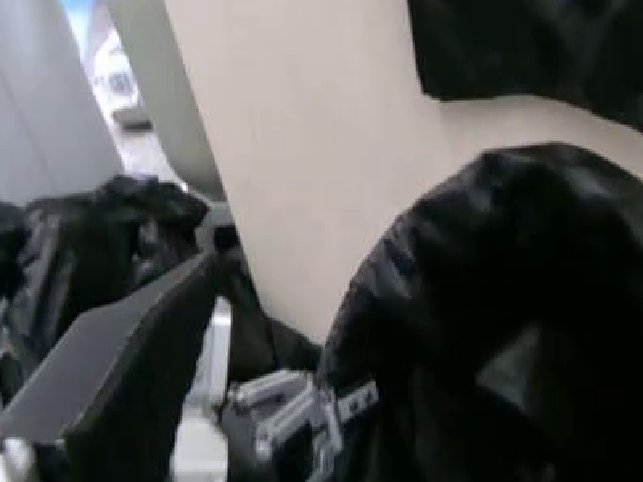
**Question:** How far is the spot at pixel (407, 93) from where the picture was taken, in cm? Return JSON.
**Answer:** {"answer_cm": 57.3}

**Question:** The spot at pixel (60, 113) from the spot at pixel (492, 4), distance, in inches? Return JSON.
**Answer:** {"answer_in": 45.4}

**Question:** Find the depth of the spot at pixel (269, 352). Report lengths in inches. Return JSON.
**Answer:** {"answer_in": 37.0}

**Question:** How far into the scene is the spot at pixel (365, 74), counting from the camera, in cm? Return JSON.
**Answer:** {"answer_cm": 59.9}

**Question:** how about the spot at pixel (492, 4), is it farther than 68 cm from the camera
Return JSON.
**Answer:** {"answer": false}

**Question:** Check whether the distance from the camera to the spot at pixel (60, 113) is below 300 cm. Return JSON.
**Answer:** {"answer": true}

